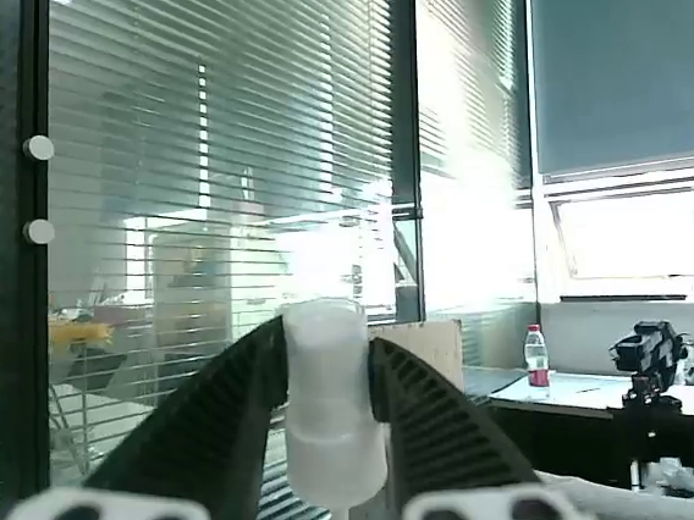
Q: Which is further into the scene, the surface at [321, 275] or the surface at [150, 156]?
A: The surface at [321, 275] is the more distant one.
Q: What's the camera depth reading for the surface at [326, 38]? Answer in millimeters.
A: About 1029 millimetres from the camera.
Q: The surface at [71, 203] — depth? Answer in millimeters.
A: Around 640 millimetres.
Q: Depth of the surface at [340, 194] from the viewer? Answer in millimeters.
A: Close to 1029 millimetres.
Q: How far is the surface at [150, 156] located from the surface at [222, 468]? Answer in millimeters.
A: Roughly 703 millimetres.
Q: What's the camera depth reading for the surface at [222, 468]? Answer in millimeters.
A: I'd say 87 millimetres.
